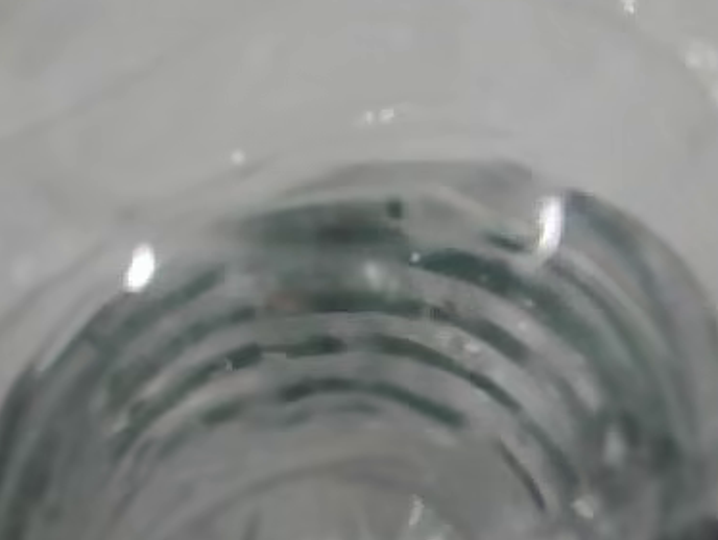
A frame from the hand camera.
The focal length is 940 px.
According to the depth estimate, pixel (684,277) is 21.3 cm from the camera.
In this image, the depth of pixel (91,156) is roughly 31.1 cm.
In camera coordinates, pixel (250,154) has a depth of 29.5 cm.
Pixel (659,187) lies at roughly 24.0 cm from the camera.
